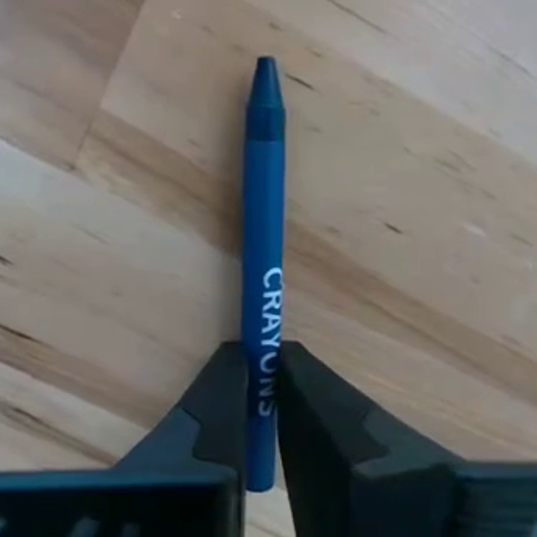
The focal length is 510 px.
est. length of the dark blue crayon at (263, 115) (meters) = 0.083
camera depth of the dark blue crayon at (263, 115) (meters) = 0.085
